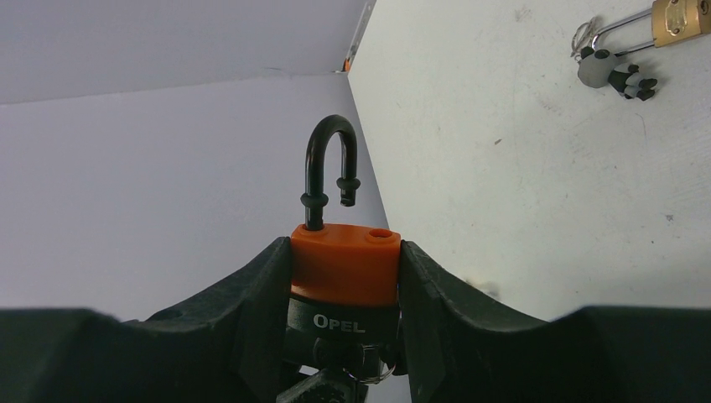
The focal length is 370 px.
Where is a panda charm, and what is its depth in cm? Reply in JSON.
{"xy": [603, 70], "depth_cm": 26.6}
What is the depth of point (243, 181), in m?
0.771
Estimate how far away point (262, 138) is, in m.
0.809
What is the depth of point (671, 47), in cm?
23.9
